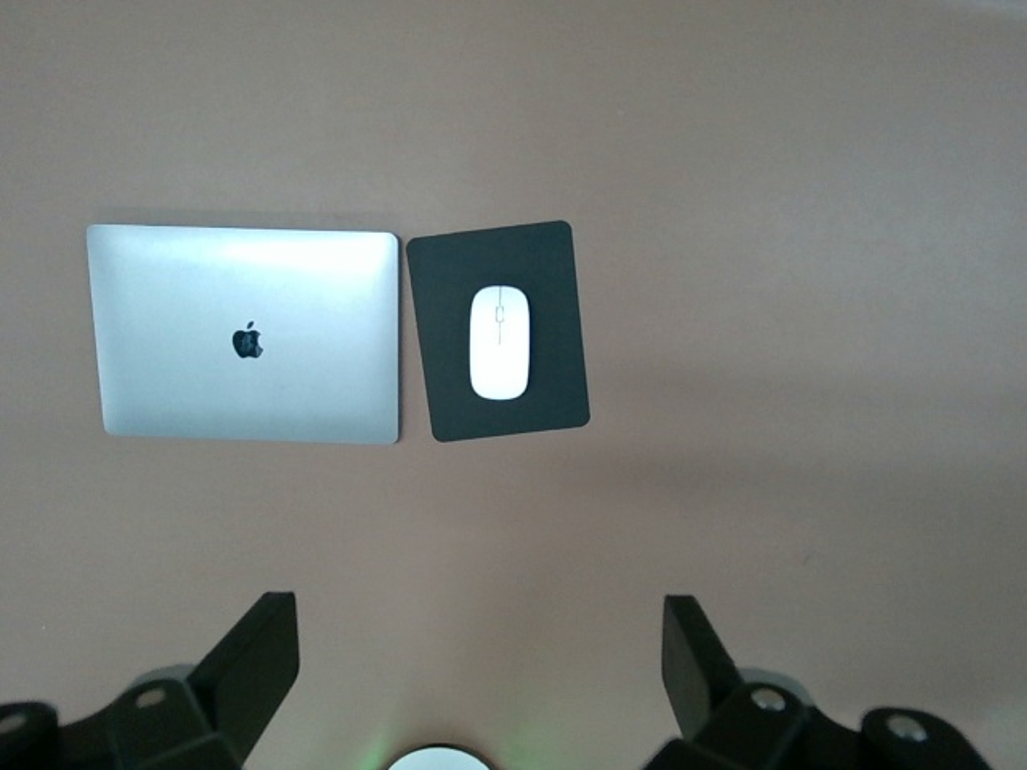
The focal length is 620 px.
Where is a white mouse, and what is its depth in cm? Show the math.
Pixel: (501, 316)
Edges: (499, 286), (499, 400)
Size in pixels = 400 - 286 = 114 px
True size ≈ 11.2 cm
Distance from the camera = focal length · true size / size in pixels = 620 · 11.2 / 114 = 60.9 cm
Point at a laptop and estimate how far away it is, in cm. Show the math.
Pixel: (259, 336)
Edges: (95, 330), (398, 339)
Size in pixels = √((398 - 95)² + (339 - 330)²) = 303 px
True size ≈ 30.6 cm
Distance from the camera = focal length · true size / size in pixels = 620 · 30.6 / 303 = 62.6 cm
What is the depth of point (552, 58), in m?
0.587
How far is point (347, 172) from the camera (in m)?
0.603
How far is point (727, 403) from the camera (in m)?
0.646
